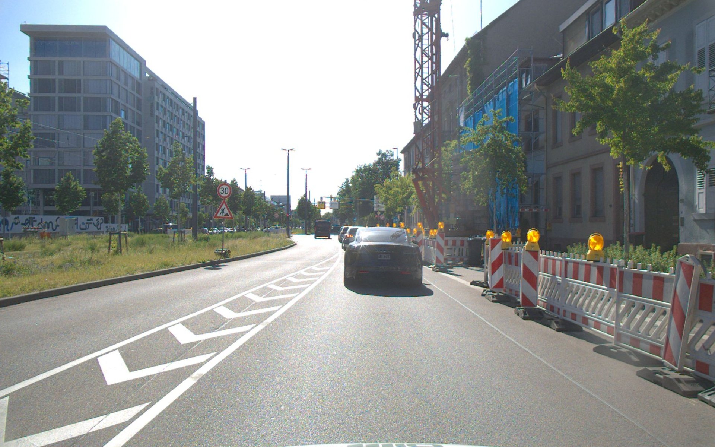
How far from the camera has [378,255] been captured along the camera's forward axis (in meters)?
14.2

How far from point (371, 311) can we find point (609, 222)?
16.9 meters

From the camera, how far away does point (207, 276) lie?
55.6ft

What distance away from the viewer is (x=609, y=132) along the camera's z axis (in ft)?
48.4

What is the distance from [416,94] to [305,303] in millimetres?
21842

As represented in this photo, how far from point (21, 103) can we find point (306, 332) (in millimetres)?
12664

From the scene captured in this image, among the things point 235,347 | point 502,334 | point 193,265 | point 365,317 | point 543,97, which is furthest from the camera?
point 543,97

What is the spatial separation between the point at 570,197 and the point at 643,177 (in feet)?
21.2

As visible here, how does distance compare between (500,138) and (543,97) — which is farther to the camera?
(543,97)

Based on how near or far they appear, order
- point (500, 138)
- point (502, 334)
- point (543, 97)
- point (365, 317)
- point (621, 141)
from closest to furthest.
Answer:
1. point (502, 334)
2. point (365, 317)
3. point (621, 141)
4. point (500, 138)
5. point (543, 97)

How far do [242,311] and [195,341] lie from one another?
2655mm

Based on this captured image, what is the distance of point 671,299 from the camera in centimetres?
653

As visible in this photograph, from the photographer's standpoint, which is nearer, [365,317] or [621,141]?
[365,317]

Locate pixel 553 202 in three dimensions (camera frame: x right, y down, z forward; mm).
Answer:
(9600, -820, 30328)

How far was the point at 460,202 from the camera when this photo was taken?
3124cm

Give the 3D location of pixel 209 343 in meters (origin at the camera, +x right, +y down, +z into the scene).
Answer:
(-1.97, 1.50, 7.67)

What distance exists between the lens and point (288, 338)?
26.8 feet

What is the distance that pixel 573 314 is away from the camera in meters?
9.05

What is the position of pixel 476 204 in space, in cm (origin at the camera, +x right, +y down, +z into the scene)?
(527, -69, 2807)

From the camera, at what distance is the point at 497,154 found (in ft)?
86.5

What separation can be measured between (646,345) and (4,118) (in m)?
16.6

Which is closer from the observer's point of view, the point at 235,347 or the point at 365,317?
the point at 235,347

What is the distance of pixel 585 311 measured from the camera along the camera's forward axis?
8638 mm
